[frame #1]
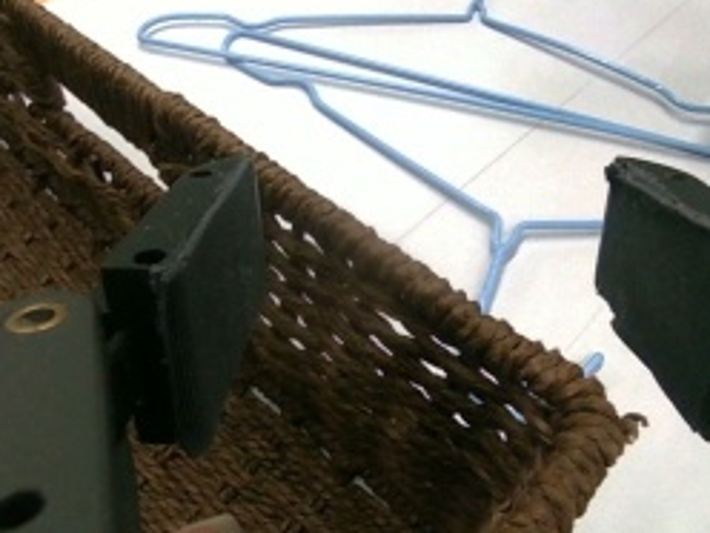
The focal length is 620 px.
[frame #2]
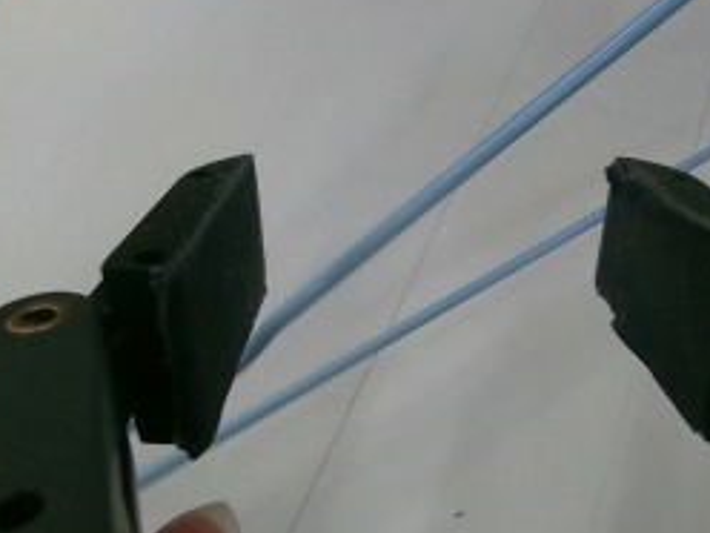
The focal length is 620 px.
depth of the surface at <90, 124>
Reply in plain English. I'd estimate 30.9 centimetres.
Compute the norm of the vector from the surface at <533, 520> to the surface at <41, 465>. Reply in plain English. Roughly 18.4 centimetres in a straight line.
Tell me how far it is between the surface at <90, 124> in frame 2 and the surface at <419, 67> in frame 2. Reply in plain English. Best guess: 16.4 centimetres.
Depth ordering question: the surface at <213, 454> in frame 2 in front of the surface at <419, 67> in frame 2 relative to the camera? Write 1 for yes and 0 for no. 1
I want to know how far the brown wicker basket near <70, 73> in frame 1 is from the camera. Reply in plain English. Estimated at 21.1 centimetres.
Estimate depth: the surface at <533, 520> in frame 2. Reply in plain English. Roughly 20.5 centimetres.
